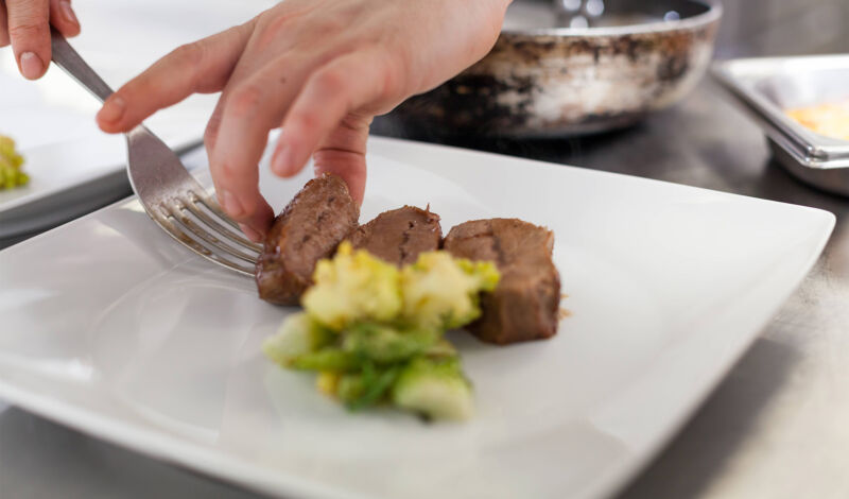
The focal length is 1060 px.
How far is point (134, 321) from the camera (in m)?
0.393
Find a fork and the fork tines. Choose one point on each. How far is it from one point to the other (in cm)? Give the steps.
Fork: pixel (168, 184), depth ≈ 46.4 cm
Fork tines: pixel (207, 230), depth ≈ 44.8 cm
Offset across the image ≈ 2.9 cm
Depth offset = 46.4 - 44.8 = 1.6 cm
Total distance = sqrt(offset across the image^2 + depth offset^2) = sqrt(2.9^2 + 1.6^2) = 3.3 cm
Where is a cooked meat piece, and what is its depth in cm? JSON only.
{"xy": [305, 238], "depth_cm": 41.6}
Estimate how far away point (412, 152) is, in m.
0.512
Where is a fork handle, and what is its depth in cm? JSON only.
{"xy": [78, 66], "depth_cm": 47.4}
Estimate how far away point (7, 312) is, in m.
0.384
